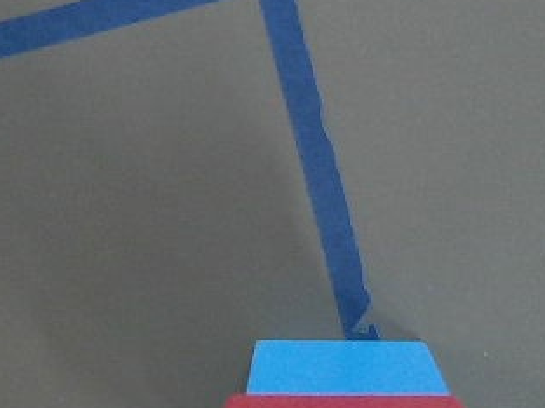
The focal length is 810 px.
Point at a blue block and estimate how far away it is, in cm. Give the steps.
Location: (396, 372)
Edge pixels: (251, 367), (436, 367)
Span in the image = 436 - 251 = 185 px
Actual span: about 4.7 cm
Distance from the camera = focal length * actual span / span in the image = 810 * 4.7 / 185 = 20.6 cm
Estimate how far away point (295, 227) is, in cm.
23.2
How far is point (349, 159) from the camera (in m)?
0.231
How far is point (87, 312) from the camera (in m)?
0.234
